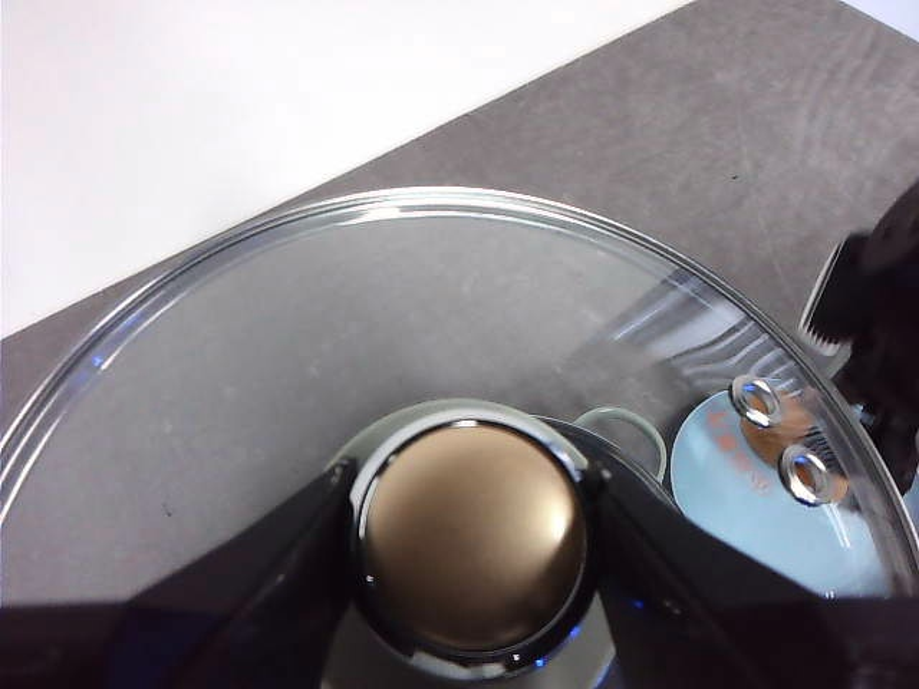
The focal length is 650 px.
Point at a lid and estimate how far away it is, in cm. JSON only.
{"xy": [318, 319], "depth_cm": 61.2}
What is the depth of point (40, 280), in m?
0.654
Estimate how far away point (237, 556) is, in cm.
9.0
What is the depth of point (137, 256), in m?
0.699
